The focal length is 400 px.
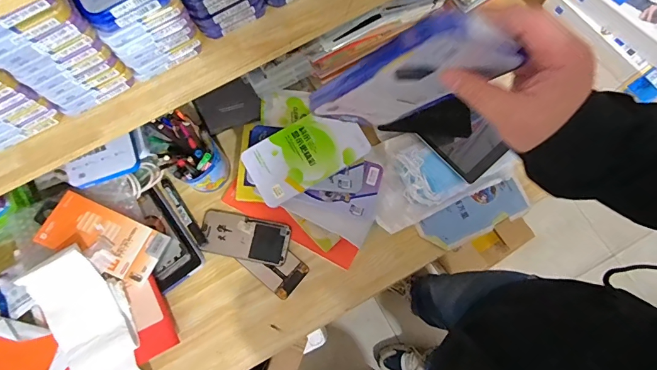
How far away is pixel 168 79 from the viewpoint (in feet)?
1.80

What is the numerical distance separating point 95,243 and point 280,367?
1.919 feet

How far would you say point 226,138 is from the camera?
773 mm

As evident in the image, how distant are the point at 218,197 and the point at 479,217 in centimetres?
48.4

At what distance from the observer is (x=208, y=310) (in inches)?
27.60

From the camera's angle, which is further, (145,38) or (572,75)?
(145,38)

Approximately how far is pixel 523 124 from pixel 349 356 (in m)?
1.30

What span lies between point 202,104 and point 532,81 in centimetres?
54.3

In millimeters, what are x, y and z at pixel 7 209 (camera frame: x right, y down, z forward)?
(-529, 41, 665)

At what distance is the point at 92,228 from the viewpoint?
0.67 metres

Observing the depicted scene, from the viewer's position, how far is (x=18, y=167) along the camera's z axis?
1.753ft

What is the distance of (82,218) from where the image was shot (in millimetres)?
672

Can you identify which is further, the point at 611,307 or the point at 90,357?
the point at 90,357

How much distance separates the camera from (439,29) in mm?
270

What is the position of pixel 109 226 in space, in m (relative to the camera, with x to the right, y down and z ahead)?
(-0.370, 0.070, 0.681)

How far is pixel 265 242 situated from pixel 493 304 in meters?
0.39

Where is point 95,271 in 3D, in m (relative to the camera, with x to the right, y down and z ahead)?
(-0.374, 0.139, 0.647)

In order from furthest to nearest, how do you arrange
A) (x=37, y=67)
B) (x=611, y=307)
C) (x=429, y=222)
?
(x=429, y=222), (x=611, y=307), (x=37, y=67)

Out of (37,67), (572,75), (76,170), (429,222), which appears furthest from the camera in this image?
(429,222)

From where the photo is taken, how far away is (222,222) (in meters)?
0.74

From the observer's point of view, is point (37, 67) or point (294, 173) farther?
point (294, 173)

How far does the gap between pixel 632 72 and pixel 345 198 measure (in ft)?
1.79

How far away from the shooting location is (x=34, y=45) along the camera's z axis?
0.41 meters
